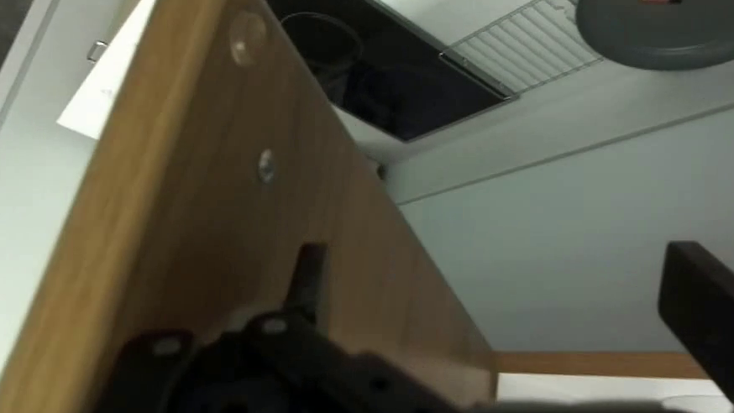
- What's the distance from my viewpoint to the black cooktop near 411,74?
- Around 105.6 cm
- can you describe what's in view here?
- this looks like a kitchen seen at a tilted angle, with a big brown wooden panel running across the left and middle. behind it there's a shiny black cooktop, a slatted rack and part of a dark round item on a light counter. black gripper parts show at the bottom and right edges.
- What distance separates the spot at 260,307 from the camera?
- Around 15.0 cm
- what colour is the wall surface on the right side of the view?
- it's a pale grey-blue.
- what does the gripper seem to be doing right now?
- it looks like it's reaching in next to a wooden cupboard door or panel, maybe to open or close it.
